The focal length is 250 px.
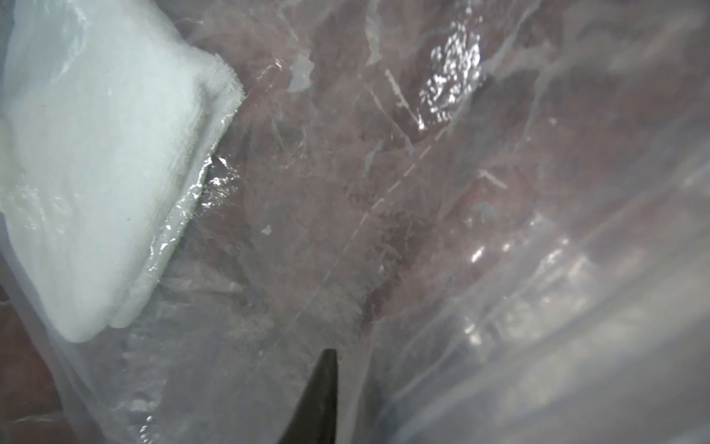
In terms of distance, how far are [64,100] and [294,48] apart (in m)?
0.142

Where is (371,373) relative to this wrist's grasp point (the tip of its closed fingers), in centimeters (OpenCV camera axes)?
(0.8, 1.6, 2.0)

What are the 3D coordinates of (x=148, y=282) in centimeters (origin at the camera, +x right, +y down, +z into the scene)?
(-13.2, 3.7, 15.9)

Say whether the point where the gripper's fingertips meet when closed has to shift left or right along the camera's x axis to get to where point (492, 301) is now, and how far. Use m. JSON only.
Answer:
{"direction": "right", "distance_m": 0.055}

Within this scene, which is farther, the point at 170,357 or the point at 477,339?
the point at 170,357

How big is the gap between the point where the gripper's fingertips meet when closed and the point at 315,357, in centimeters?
3.9

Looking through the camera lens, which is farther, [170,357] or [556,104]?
[170,357]

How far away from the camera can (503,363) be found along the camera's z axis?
0.097 metres

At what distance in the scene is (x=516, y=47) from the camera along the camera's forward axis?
0.094 meters

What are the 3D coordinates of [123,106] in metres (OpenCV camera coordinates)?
(-0.124, -0.057, 0.133)

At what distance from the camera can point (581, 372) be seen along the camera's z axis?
89mm

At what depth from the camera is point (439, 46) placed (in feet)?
0.337

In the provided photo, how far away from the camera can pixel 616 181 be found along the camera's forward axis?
85mm

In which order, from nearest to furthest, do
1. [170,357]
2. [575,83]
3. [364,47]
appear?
1. [575,83]
2. [364,47]
3. [170,357]

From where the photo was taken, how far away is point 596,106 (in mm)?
86

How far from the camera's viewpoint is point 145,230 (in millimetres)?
143

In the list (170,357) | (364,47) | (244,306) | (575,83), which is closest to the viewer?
(575,83)

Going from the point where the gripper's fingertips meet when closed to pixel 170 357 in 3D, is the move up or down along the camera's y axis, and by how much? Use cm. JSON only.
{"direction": "down", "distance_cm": 3.3}

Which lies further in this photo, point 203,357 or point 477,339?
point 203,357

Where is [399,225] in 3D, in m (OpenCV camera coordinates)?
(0.020, 0.002, 0.110)

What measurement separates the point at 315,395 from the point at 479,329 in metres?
0.069

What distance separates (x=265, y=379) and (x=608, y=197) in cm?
17.0

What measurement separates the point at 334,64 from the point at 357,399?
0.490 ft

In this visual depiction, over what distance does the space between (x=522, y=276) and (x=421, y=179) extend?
0.052 m

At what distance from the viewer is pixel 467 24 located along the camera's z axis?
99 mm

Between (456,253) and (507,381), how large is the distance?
0.050 metres

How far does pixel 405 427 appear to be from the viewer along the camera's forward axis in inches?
4.31
